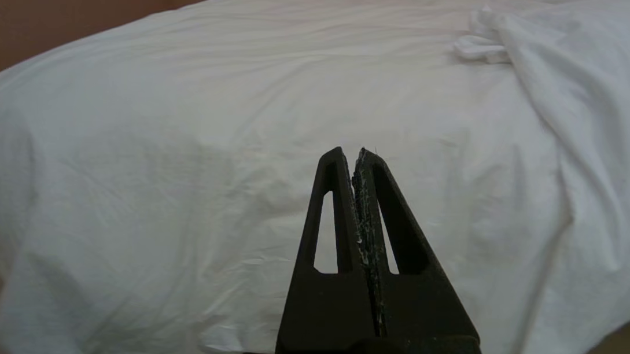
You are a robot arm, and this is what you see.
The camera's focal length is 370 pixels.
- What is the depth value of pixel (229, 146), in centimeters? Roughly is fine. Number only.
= 47
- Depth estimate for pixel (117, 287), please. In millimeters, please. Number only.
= 483
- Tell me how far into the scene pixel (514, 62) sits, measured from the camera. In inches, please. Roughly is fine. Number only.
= 22
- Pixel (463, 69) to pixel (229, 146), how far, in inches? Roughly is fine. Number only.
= 15
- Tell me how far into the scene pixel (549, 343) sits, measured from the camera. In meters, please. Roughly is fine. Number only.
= 0.44
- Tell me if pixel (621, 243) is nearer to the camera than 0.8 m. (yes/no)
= Yes.
